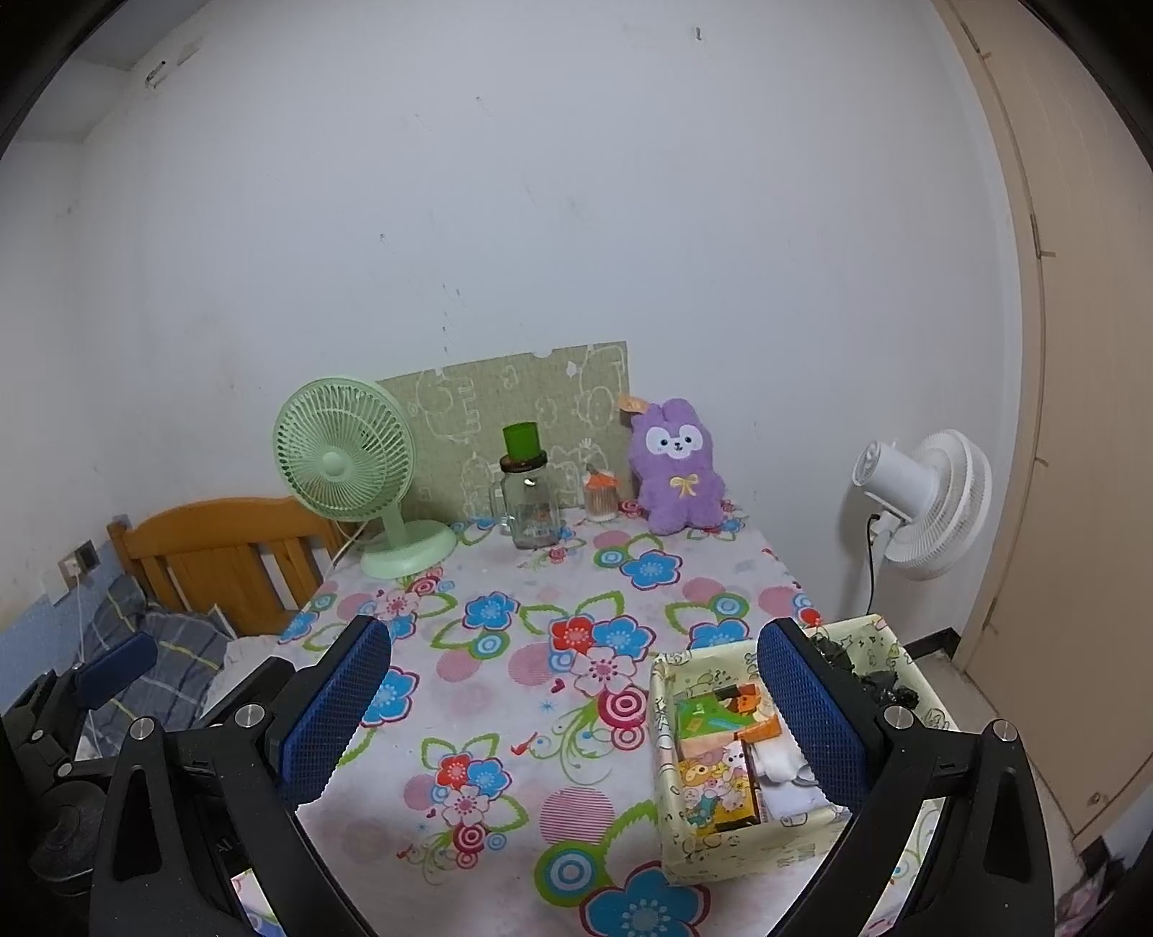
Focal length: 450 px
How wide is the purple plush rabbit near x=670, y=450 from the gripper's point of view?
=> approximately 11.9 centimeters
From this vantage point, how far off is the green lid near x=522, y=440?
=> approximately 63.0 centimeters
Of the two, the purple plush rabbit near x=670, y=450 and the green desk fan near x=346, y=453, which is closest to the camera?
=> the green desk fan
